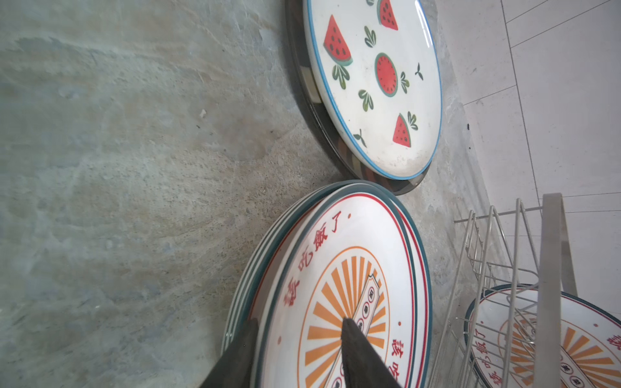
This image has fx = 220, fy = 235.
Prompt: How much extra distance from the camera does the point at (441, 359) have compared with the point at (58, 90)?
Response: around 206 mm

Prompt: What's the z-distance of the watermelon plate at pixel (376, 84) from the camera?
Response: around 207 mm

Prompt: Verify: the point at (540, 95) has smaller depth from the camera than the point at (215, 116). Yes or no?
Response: no

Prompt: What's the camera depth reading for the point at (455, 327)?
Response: around 332 mm

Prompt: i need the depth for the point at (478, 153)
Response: around 482 mm

